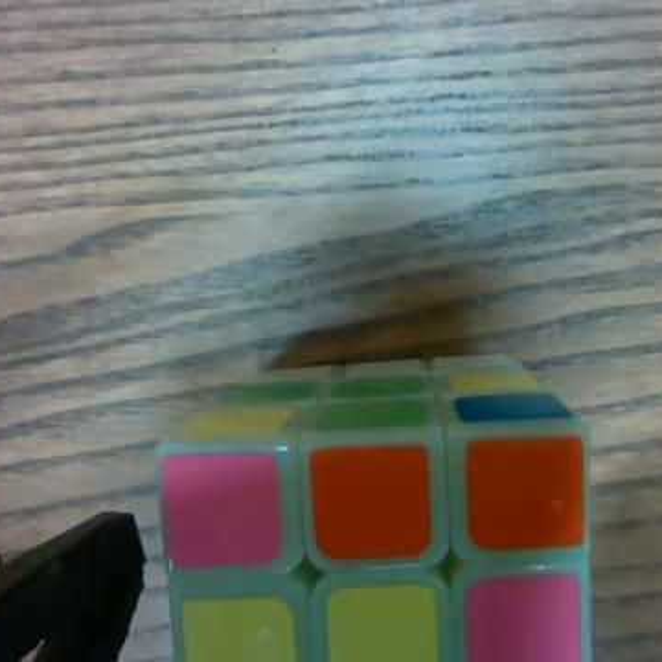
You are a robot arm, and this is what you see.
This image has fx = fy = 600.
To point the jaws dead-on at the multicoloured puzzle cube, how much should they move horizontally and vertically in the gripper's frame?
left 0.004 meters and up 0.021 meters
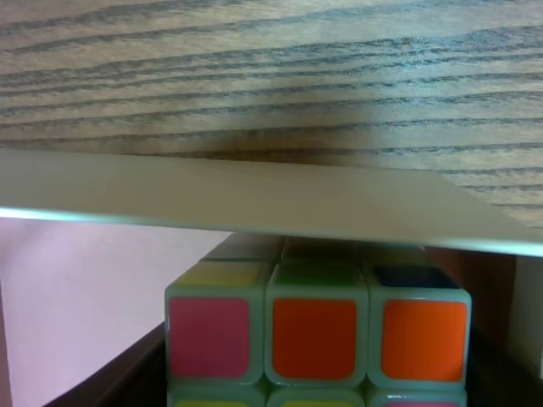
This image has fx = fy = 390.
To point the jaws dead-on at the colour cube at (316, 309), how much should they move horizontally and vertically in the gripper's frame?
right 0.001 meters and up 0.023 meters
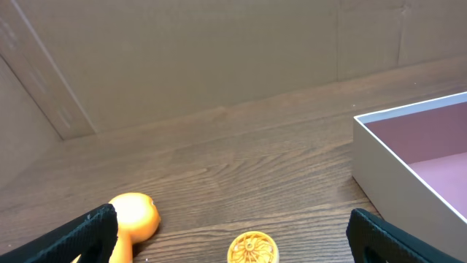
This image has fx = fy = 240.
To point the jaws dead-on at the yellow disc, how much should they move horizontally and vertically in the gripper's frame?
right 0.019 meters and down 0.136 meters
